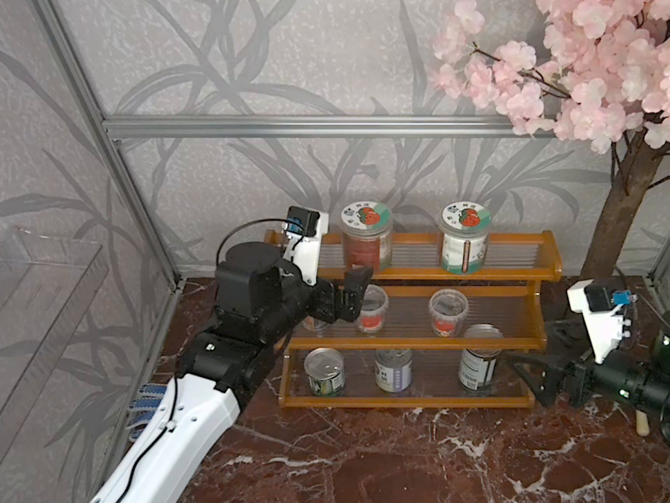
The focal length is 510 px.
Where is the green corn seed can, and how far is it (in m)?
(323, 366), 0.974 m
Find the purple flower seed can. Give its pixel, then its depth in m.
(393, 367), 0.957 m
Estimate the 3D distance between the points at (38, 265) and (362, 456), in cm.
62.5
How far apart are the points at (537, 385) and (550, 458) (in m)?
0.383
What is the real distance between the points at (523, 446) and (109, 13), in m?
1.023
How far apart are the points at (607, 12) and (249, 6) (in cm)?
56.0
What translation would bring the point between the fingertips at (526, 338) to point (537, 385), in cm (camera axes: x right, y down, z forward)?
-0.1, 5.4, -5.5
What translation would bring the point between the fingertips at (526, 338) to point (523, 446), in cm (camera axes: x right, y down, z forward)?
6.6, 21.3, 27.8
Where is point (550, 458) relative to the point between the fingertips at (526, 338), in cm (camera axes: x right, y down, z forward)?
11.4, 23.0, 26.6
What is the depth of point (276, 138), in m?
1.009
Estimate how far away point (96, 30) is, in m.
0.846
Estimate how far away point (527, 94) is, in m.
0.616
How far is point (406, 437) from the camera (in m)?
0.965
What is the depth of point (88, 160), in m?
0.956
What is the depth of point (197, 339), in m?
0.542
